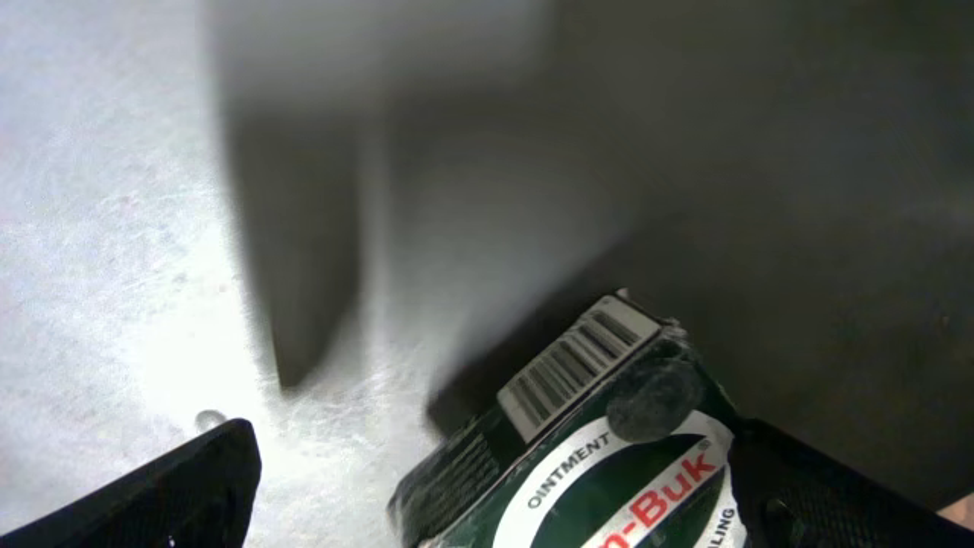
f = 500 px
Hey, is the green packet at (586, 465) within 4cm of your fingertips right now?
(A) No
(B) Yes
B
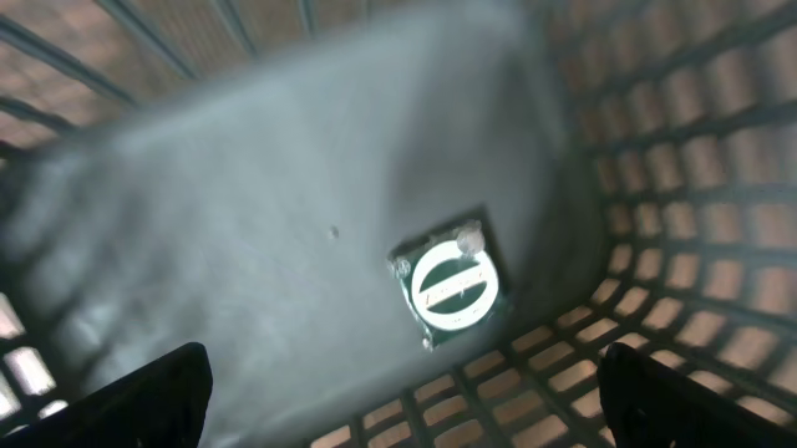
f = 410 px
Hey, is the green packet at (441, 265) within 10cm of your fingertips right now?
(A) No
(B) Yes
A
